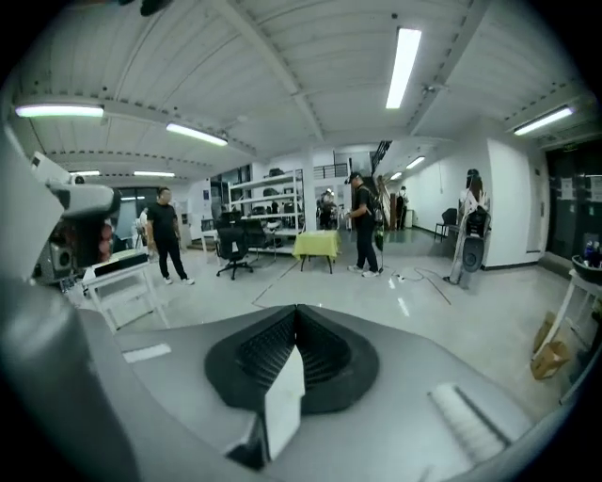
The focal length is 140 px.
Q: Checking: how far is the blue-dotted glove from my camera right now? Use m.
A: can't see any blue-dotted glove
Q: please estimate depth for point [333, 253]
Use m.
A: about 2.29m
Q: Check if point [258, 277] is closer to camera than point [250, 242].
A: yes
